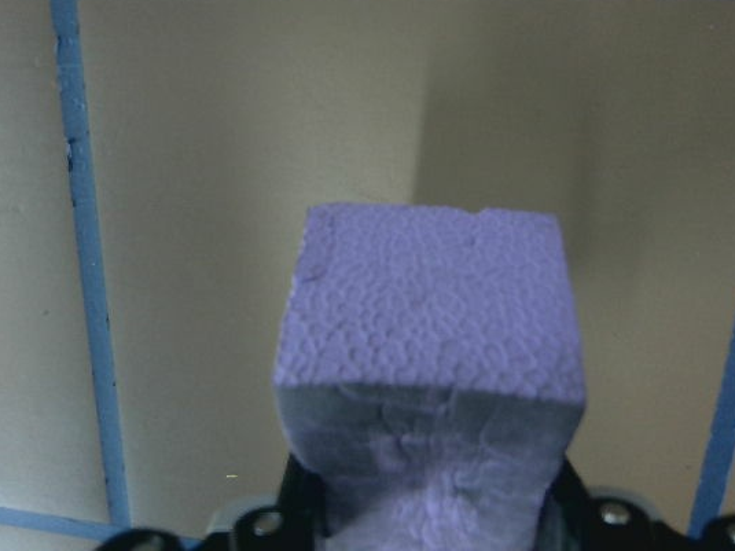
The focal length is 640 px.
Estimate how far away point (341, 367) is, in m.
0.118
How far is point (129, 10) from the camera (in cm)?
21.3
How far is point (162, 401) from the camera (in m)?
0.260
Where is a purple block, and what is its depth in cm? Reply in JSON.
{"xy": [429, 373], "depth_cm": 11.8}
